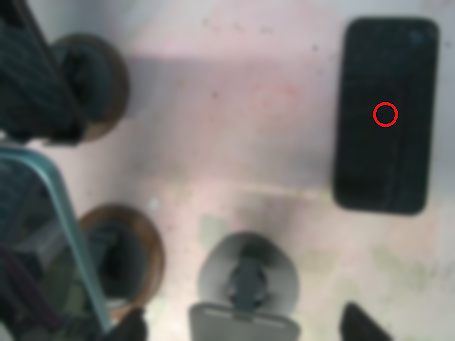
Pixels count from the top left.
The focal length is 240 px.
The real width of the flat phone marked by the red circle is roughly 7 centimeters.
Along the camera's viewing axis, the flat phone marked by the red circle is 20 centimeters out.
